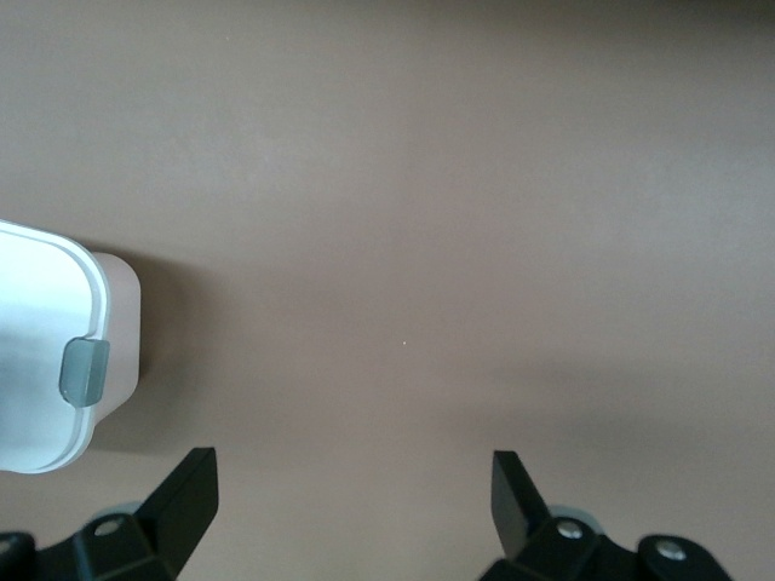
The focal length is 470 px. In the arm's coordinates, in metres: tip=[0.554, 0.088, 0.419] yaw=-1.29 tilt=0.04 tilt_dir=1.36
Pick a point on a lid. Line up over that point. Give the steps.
Lid: pixel (55, 301)
Spot straight below the gripper: (391, 307)
Offset right in the picture ≈ -0.311 m
Offset up in the picture ≈ 0.028 m
Picture right, in the arm's axes = (cos(yaw), sin(yaw)) = (cos(-1.29), sin(-1.29)) = (0.277, -0.961)
Picture up, in the arm's axes = (-sin(yaw), cos(yaw)) = (0.961, 0.277)
Move = offset right × picture right + offset up × picture up = -0.311 × (0.277, -0.961) + 0.028 × (0.961, 0.277) = (-0.059, 0.307) m
Target = tip + move = (0.554, 0.088) + (-0.059, 0.307) = (0.495, 0.395) m
Length of the move = √((-0.059)² + 0.307²) = 0.313 m
Lined up to begin with (within 0.02 m)? 0.313 ≥ 0.02, so no
